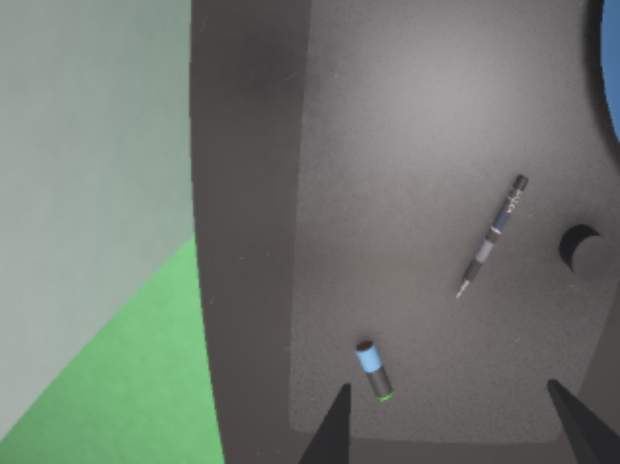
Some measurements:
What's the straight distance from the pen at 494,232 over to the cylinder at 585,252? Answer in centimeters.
roughly 6.5 cm
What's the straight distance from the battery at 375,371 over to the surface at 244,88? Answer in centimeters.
roughly 21.8 cm
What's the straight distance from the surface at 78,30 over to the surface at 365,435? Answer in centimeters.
roughly 64.4 cm
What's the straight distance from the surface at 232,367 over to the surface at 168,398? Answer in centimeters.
roughly 142.6 cm
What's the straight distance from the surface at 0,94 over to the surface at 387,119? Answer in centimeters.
roughly 45.3 cm
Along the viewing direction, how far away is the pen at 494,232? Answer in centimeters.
roughly 27.9 cm
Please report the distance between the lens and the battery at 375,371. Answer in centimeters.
roughly 31.8 cm
